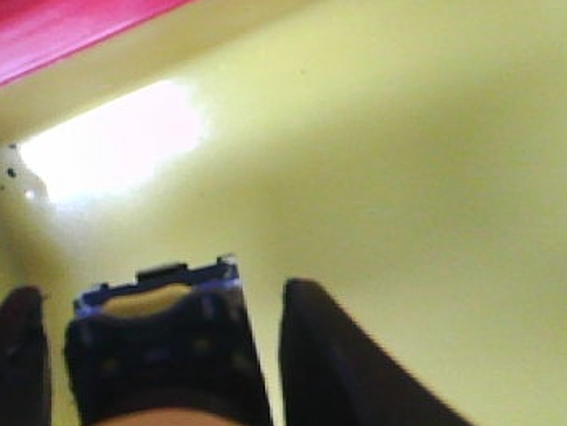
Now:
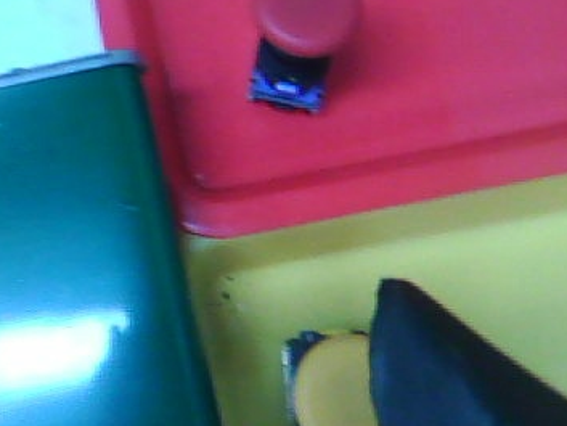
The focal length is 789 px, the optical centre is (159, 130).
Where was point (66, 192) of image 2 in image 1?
out of view
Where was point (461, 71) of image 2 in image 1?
out of view
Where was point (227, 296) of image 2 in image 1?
[12, 173]
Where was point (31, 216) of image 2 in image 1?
out of view
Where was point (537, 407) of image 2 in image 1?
on the gripper
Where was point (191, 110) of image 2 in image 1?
out of view
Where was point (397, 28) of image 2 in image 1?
out of view
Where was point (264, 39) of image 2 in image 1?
out of view
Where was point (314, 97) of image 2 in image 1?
out of view
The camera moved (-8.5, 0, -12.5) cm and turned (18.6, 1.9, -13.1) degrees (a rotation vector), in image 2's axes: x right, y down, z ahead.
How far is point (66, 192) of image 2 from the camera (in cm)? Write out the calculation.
Match in image 1: out of view, so can't triangulate
Depth: about 27.2 cm
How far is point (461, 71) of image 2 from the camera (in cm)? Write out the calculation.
Match in image 1: out of view, so can't triangulate
Depth: about 35.0 cm
